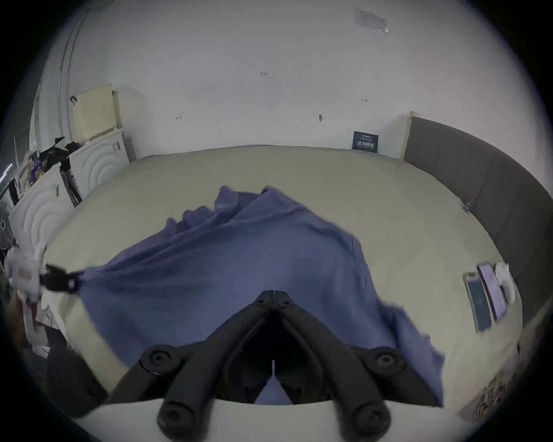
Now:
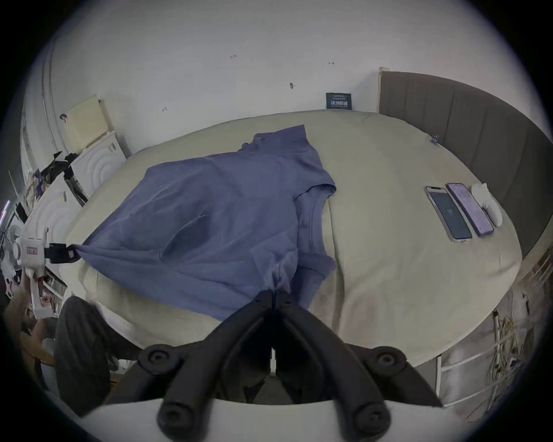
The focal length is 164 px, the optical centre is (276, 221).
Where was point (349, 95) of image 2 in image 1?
[376, 137]
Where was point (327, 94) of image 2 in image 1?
[355, 133]
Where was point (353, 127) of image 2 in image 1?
[391, 183]
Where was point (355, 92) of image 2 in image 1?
[382, 134]
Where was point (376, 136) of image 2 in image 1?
[417, 200]
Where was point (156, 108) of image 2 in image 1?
[170, 114]
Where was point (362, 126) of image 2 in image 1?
[398, 182]
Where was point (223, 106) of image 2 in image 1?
[244, 127]
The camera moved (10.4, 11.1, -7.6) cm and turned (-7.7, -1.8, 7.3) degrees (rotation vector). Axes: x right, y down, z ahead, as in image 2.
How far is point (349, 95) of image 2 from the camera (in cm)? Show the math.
In image 1: (376, 137)
Lens distortion: too large to triangulate
Estimated depth: about 80.3 cm
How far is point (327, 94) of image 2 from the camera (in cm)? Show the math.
In image 1: (355, 133)
Lens distortion: too large to triangulate
Estimated depth: about 82.5 cm
